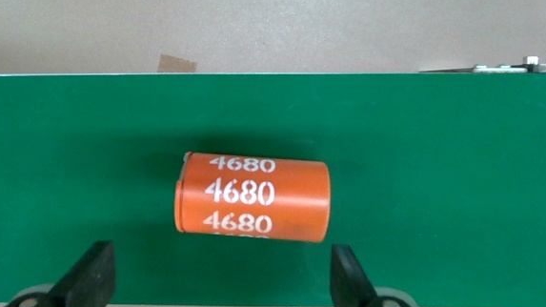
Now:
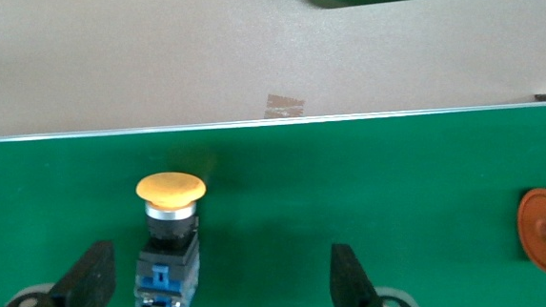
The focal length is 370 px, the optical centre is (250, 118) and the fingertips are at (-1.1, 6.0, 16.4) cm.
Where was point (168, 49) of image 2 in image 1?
[61, 0]
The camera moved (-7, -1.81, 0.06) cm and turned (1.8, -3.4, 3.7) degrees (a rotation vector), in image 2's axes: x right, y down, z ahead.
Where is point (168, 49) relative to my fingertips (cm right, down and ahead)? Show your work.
Same point in image 1: (61, 0)
Lens distortion: small
Without the rotation = (61, 0) rotated by (-1.8, 3.4, -3.7) degrees = (83, 27)
Shift in x = 83 - 168 = -85 px
Pixels from centre = 83 - 250 = -167 px
Depth = (focal length · move right - pixels from centre · move ahead) / shift = (370 · (-7) - (-167) · 0.06) / (-85) = (-2590 - (-10.02)) / (-85) = -2579.98 / (-85) = 30.4 cm
Right of the camera = (x - centre x) · depth / focal length = (168 - 250) · 30.4 / 370 = -6.7 cm
Down from the camera = (y - centre y) · depth / focal length = (49 - 118) · 30.4 / 370 = -5.7 cm
Offset = (right, down, depth) - fingertips = (-6.7, -5.7, 30.4) - (-1.1, 6.0, 16.4) = (-5.6, -11.7, 14.0) cm
If I closed now, would that point be between the fingertips? no
